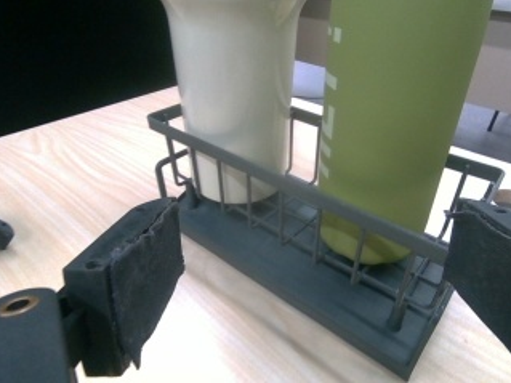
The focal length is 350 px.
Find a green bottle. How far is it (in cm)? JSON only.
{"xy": [406, 42], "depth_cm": 13.9}
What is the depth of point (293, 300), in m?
0.24
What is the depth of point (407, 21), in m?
0.14
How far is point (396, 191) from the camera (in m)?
0.18
